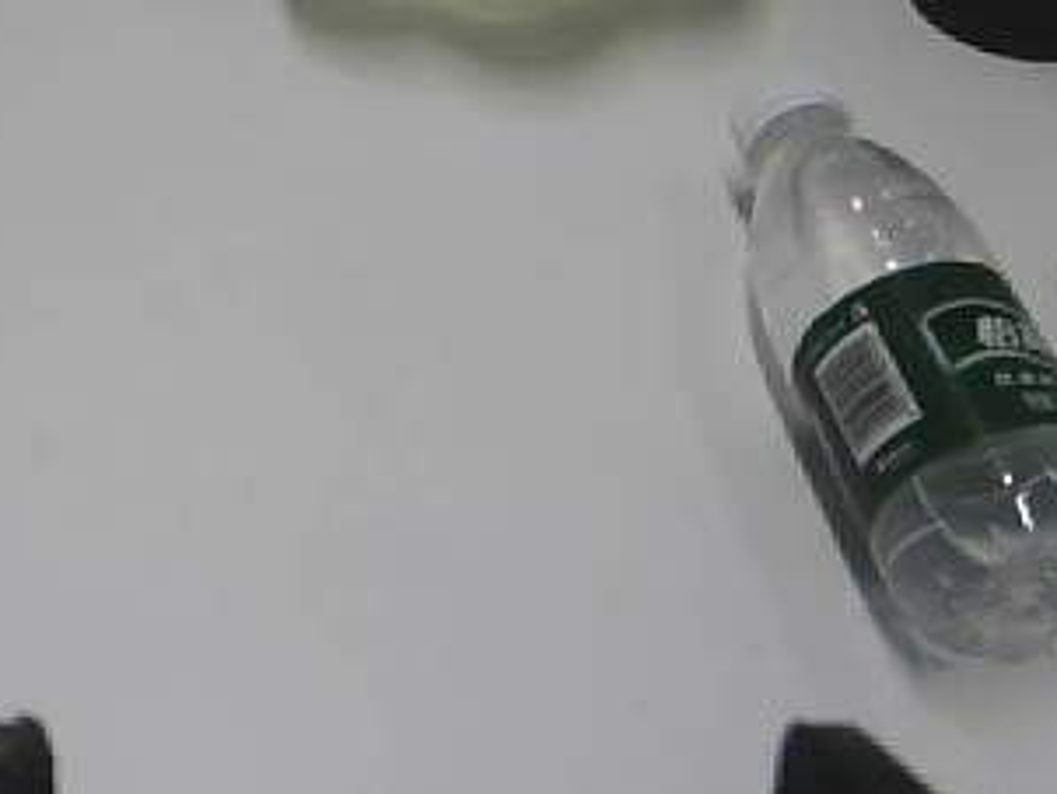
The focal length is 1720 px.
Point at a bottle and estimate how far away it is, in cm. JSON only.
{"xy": [939, 410], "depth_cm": 39.8}
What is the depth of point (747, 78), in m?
0.559
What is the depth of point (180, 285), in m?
0.489
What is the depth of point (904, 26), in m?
0.580
